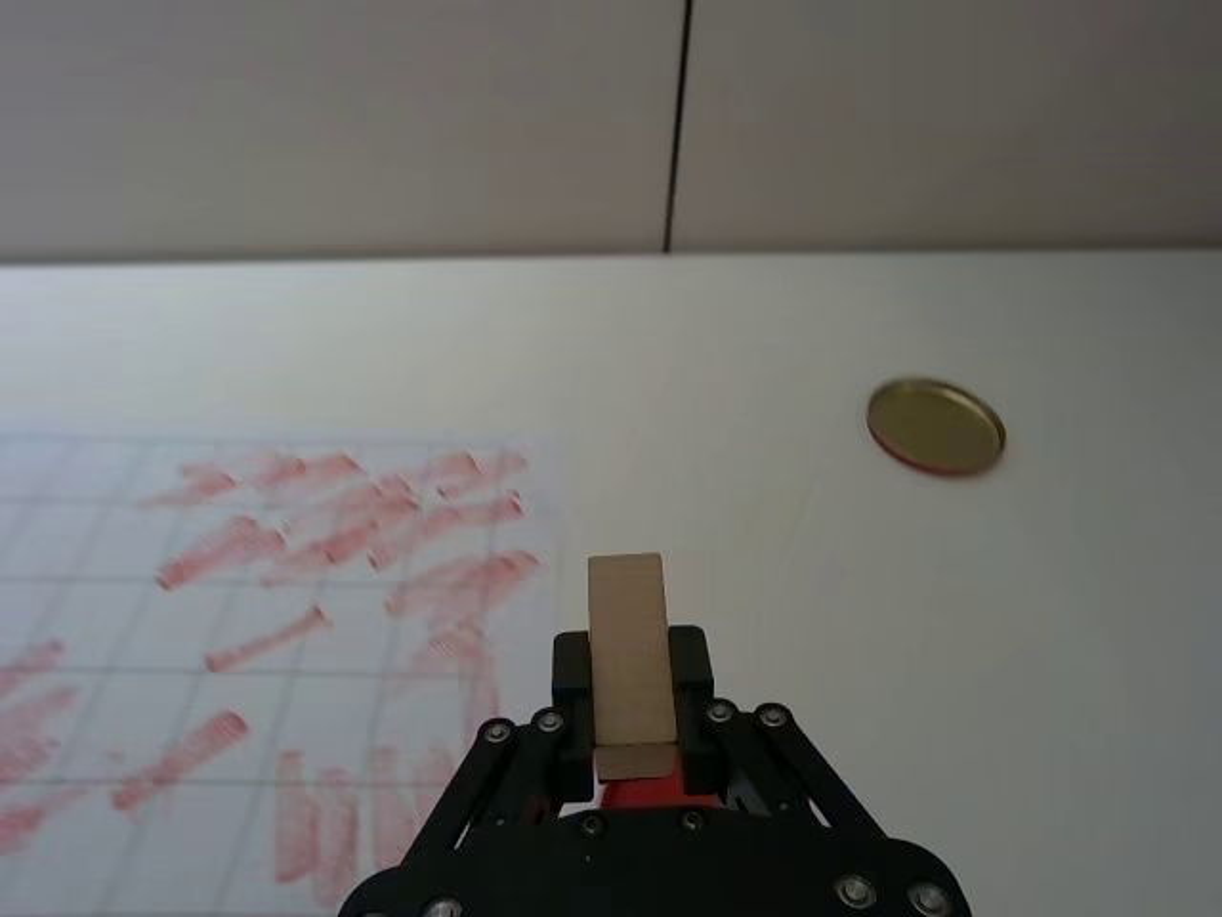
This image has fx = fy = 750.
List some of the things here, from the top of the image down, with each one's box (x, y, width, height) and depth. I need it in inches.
- gold jar lid: [867, 378, 139, 98], 14.5 in
- white grid paper: [0, 434, 558, 483], 10.0 in

